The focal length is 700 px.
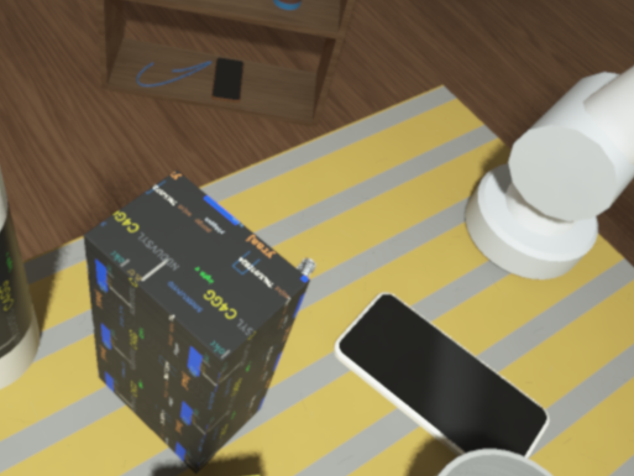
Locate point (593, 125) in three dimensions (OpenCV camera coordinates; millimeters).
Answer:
(186, -76, 496)

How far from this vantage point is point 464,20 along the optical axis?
223.6 cm

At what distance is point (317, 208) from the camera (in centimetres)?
59.4

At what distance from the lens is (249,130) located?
5.841ft

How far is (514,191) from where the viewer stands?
0.581 m

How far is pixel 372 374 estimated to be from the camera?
50.5 centimetres

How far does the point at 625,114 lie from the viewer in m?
0.479

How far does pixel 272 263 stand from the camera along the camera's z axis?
0.346 metres

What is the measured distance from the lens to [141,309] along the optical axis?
1.114ft

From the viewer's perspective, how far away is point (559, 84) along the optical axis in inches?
84.32

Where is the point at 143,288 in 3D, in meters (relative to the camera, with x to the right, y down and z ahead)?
(-0.081, 0.024, 0.323)

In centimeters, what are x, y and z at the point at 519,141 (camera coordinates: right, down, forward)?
(14.5, -6.9, 52.4)
